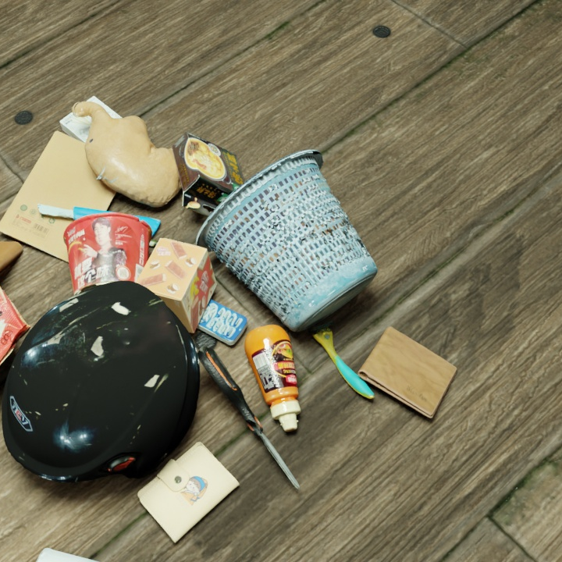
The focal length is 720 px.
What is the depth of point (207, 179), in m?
1.14
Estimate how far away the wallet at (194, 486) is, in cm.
95.5
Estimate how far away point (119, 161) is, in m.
1.14
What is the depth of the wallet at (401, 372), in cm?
101.1
